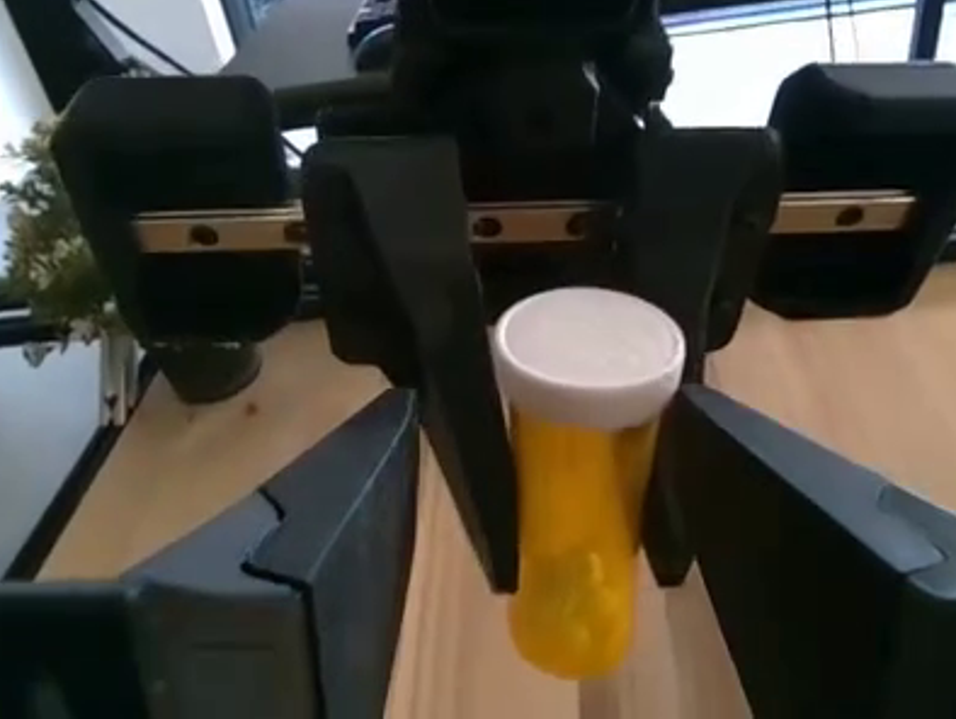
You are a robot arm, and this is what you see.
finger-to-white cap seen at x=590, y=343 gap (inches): 0.4
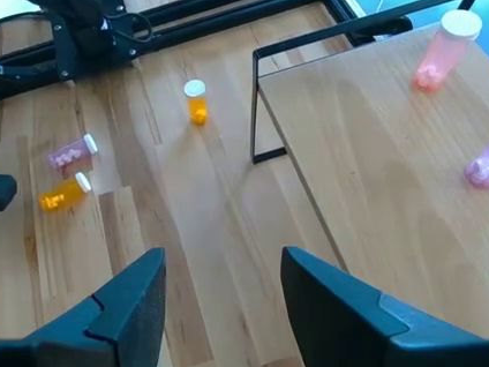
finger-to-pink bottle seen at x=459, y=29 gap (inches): 11.0
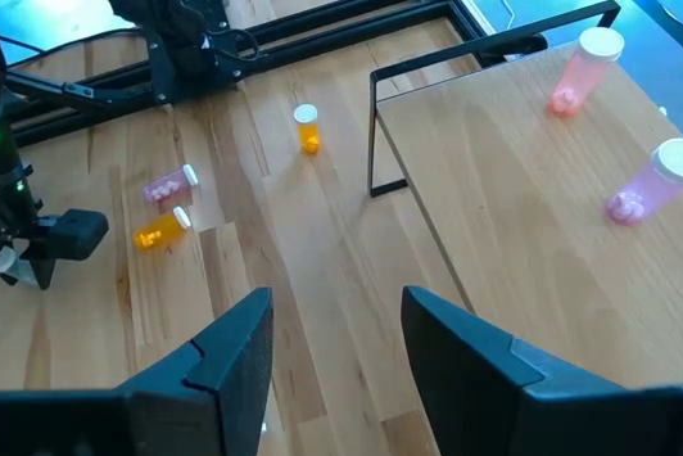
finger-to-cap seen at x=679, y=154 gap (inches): 9.4
